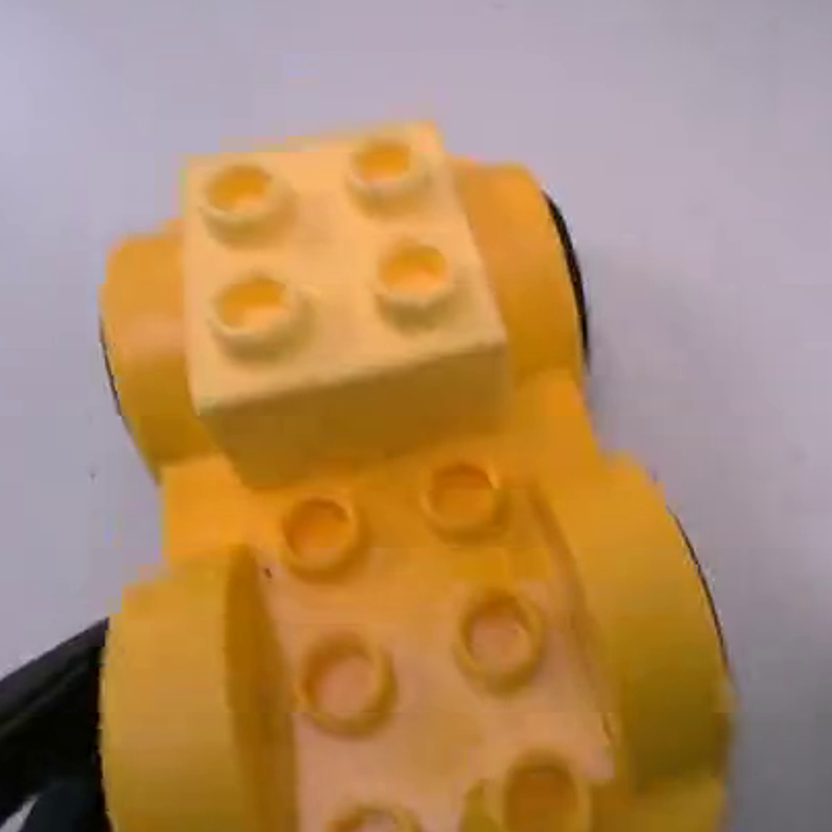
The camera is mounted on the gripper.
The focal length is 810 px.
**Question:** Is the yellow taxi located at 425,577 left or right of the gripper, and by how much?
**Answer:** Left 1.1 cm.

